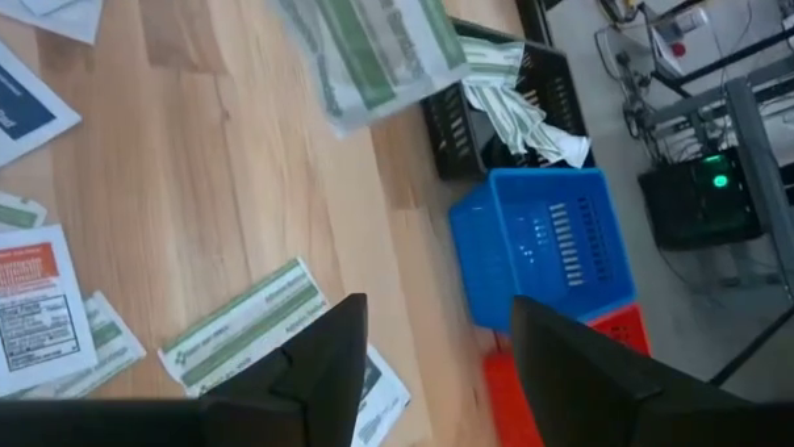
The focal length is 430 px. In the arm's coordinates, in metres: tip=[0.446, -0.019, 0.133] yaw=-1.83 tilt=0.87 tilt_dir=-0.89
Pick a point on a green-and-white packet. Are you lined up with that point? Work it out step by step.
Green-and-white packet: at (118, 347)
Spot straight below the gripper: (259, 340)
Gap right in the picture ≈ -0.062 m
Gap up in the picture ≈ -0.006 m
Picture right, in the arm's axes = (cos(yaw), sin(yaw)) = (cos(-1.83), sin(-1.83)) = (-0.256, -0.967)
Picture up, in the arm's axes = (-sin(yaw), cos(yaw)) = (0.967, -0.256)
Move = gap right · picture right + gap up · picture up = -0.062 · (-0.256, -0.967) + (-0.006) · (0.967, -0.256) = (0.010, 0.061) m
Target = tip + move = (0.446, -0.019) + (0.010, 0.061) = (0.456, 0.042) m
Distance to move = √(0.010² + 0.061²) = 0.062 m
Lined up (within 0.02 m)? 0.062 ≥ 0.02, so no
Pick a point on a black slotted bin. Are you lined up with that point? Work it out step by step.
Black slotted bin: at (467, 159)
Spot straight below the gripper: (259, 340)
Gap right in the picture ≈ 0.114 m
Gap up in the picture ≈ 0.121 m
Picture right, in the arm's axes = (cos(yaw), sin(yaw)) = (cos(-1.83), sin(-1.83)) = (-0.256, -0.967)
Picture up, in the arm's axes = (-sin(yaw), cos(yaw)) = (0.967, -0.256)
Move = gap right · picture right + gap up · picture up = 0.114 · (-0.256, -0.967) + 0.121 · (0.967, -0.256) = (0.088, -0.141) m
Target = tip + move = (0.446, -0.019) + (0.088, -0.141) = (0.534, -0.160) m
Distance to move = √(0.088² + (-0.141)²) = 0.166 m
Lined up (within 0.02 m)? 0.166 ≥ 0.02, so no
